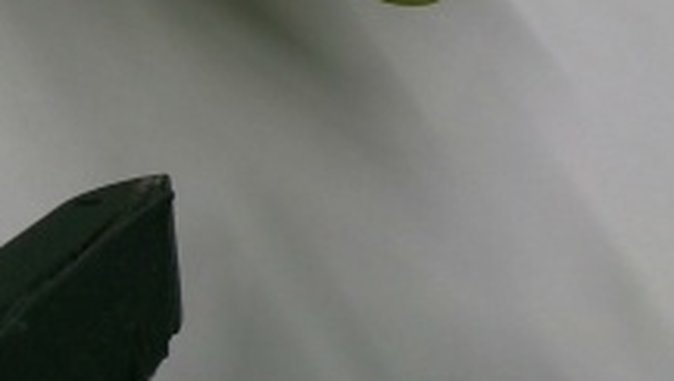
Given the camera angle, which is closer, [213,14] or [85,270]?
[85,270]

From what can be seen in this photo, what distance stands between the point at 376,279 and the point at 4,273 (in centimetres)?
9.5

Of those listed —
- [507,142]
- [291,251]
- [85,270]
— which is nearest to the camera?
[85,270]

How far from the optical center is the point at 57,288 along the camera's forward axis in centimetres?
6.5

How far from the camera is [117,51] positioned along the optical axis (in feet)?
0.52

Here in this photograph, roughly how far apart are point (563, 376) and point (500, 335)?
18mm

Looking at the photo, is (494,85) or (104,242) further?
(494,85)

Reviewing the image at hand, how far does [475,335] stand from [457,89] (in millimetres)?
66

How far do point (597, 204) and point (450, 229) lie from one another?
4.6 centimetres

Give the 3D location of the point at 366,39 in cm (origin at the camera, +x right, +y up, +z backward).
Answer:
(0.8, 4.0, -17.9)

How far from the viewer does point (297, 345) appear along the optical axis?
14.3cm

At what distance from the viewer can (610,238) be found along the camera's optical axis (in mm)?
175

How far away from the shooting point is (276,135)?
160mm

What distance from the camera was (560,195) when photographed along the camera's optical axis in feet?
0.58

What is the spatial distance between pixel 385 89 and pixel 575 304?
0.238 ft

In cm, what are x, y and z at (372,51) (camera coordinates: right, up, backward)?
(1.0, 3.7, -17.8)

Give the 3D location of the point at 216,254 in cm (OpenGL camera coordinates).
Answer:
(-2.4, -1.3, -14.6)

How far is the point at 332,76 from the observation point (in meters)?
0.17

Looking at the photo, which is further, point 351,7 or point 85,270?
point 351,7

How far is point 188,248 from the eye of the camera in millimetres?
145

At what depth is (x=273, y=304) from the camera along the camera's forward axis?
0.475 ft

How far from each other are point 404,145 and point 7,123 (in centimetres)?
8.5

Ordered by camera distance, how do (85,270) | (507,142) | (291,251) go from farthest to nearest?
(507,142)
(291,251)
(85,270)
